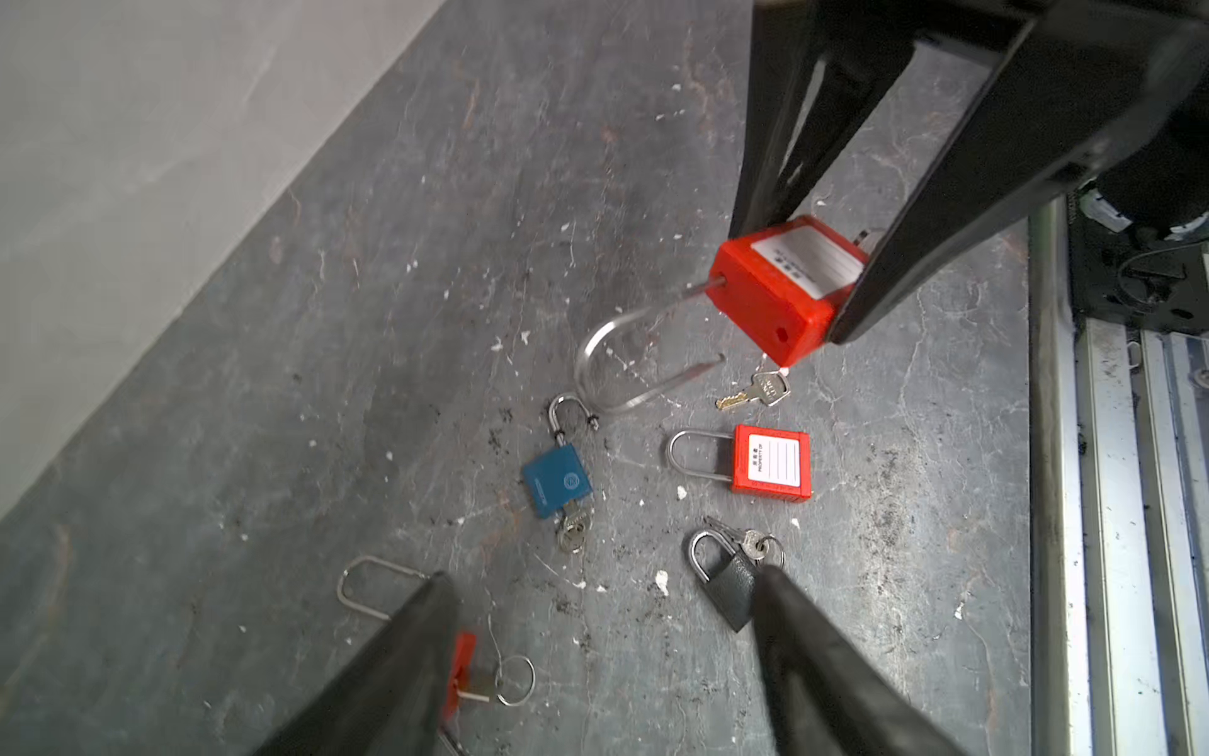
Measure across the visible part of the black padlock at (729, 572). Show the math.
Real span ≈ 3.1 cm
Edge pixels: (705, 592), (747, 558)
Span in the image = √((747 − 705)² + (592 − 558)²) = 54 px
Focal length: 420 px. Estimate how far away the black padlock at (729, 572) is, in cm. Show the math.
Depth = focal length × real span / span in the image = 420 × 3.1 / 54 = 24.1 cm
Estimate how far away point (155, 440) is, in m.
0.36
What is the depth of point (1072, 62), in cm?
7.0
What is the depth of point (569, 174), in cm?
42.6
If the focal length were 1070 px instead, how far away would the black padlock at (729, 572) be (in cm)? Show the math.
Depth = focal length × real span / span in the image = 1070 × 3.1 / 54 = 61.4 cm
